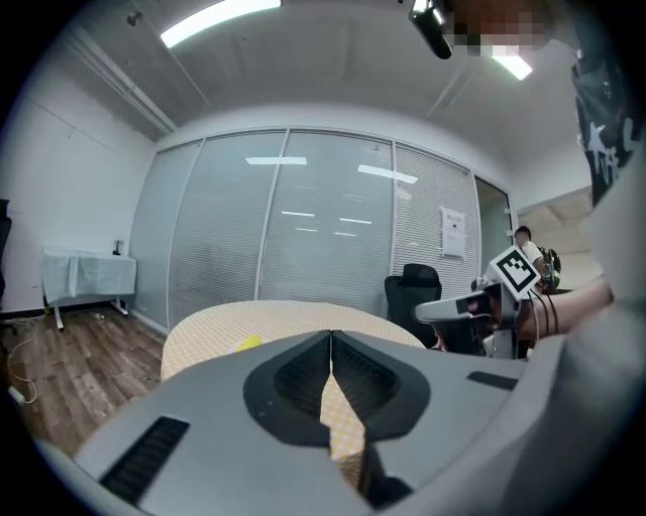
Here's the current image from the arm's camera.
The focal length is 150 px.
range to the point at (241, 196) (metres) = 1.3
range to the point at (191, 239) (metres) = 1.2
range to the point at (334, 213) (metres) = 1.3
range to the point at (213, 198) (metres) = 1.2
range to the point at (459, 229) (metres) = 1.3
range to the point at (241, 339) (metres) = 0.4
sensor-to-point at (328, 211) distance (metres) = 1.3
